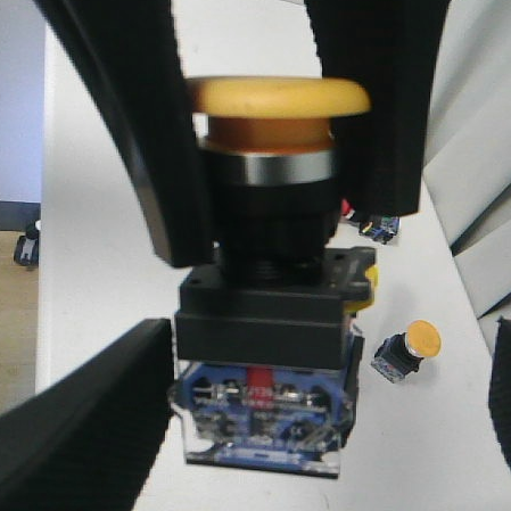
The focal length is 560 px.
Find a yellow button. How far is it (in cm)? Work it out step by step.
Pixel: (422, 335)
Edge pixels: (423, 321), (423, 356)
Span in the image = 356 - 321 = 35 px
True span ≈ 3.5 cm
Distance = focal length * true span / span in the image = 560 * 3.5 / 35 = 56.0 cm
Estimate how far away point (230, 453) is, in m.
0.109
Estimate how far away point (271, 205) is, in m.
0.096
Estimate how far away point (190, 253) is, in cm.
9.1
